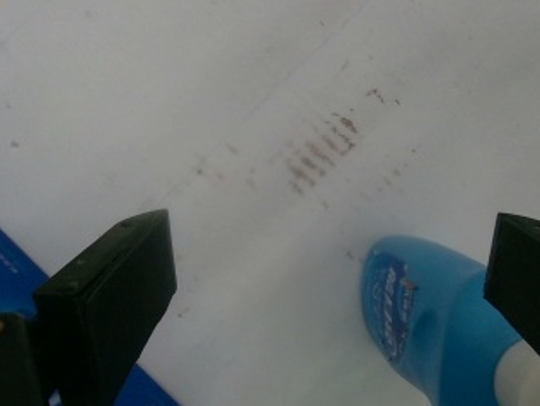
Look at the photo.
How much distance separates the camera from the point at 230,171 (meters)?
0.300m
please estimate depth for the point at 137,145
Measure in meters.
0.304m
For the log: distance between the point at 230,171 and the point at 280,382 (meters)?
0.175m
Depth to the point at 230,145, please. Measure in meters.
0.300m
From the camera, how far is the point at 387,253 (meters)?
0.248m
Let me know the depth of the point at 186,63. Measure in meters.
0.303m
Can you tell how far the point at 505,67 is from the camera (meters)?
0.292m
